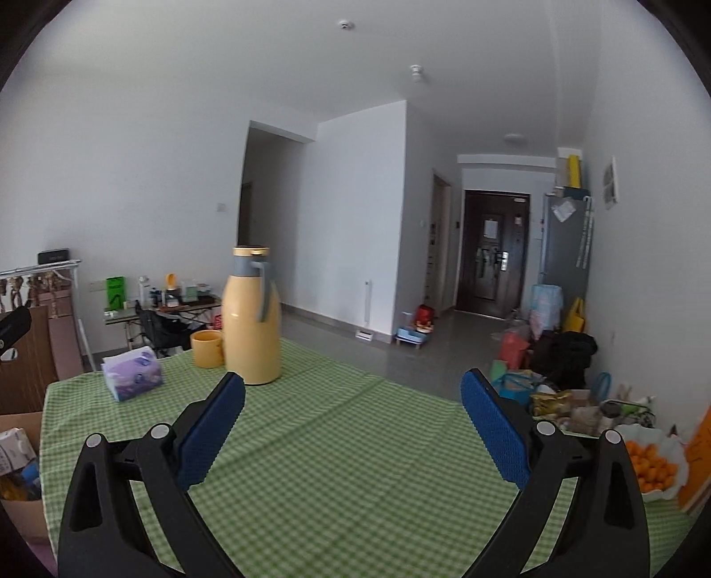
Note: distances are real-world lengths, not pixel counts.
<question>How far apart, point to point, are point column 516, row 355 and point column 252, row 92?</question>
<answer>I get 12.5 ft.</answer>
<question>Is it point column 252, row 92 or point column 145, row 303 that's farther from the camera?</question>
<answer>Point column 252, row 92, I'd say.</answer>
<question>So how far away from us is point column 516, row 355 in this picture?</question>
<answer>6.7 ft, roughly.</answer>
